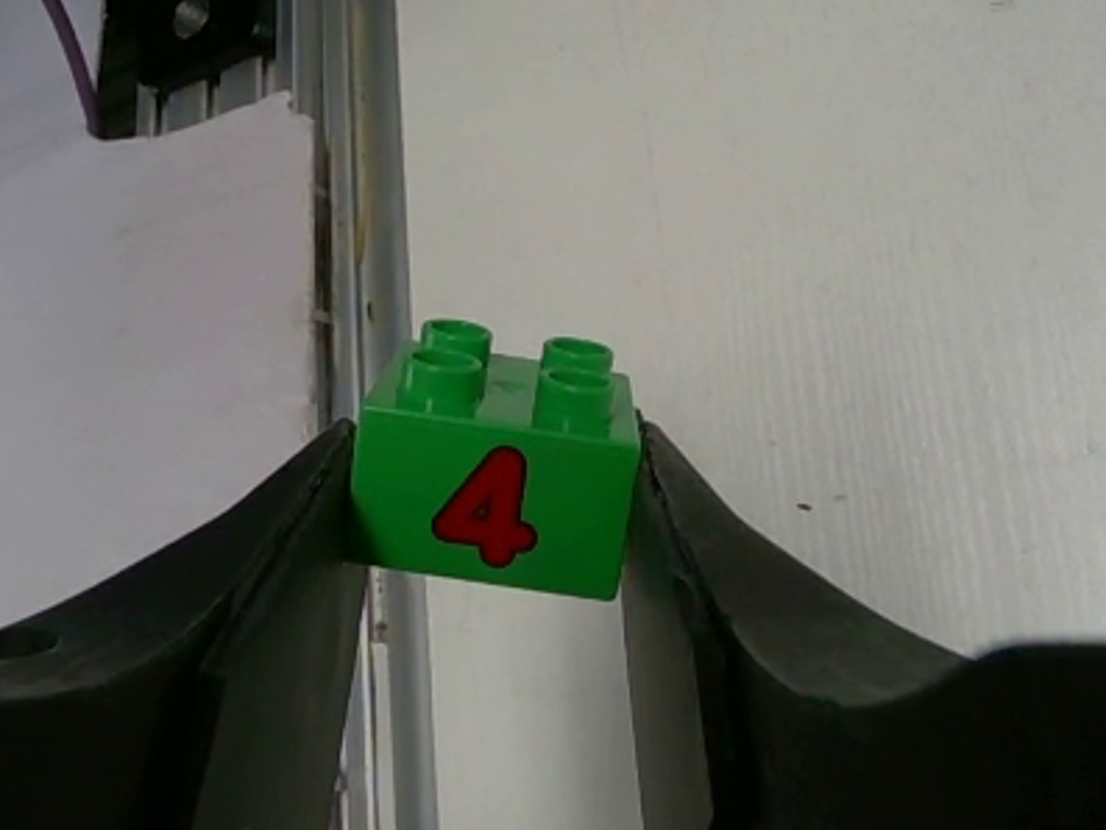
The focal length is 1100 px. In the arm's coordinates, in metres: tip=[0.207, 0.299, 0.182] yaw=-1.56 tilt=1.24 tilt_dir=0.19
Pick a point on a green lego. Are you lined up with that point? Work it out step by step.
Green lego: pixel (497, 463)
Spot straight below the gripper: (498, 446)
Offset right in the image: about 0.014 m
Offset up in the image: about -0.007 m
Image right, in the arm's axes = (cos(yaw), sin(yaw)) = (cos(-1.56), sin(-1.56)) = (0.011, -1.000)
Image up, in the arm's axes = (-sin(yaw), cos(yaw)) = (1.000, 0.011)
Move = offset right * image right + offset up * image up = 0.014 * (0.011, -1.000) + (-0.007) * (1.000, 0.011) = (-0.007, -0.014) m
Goal = tip + move = (0.207, 0.299) + (-0.007, -0.014) = (0.200, 0.285) m
Length of the move = sqrt((-0.007)^2 + (-0.014)^2) = 0.016 m
Lined up (within 0.02 m)? 0.016 < 0.02, so yes
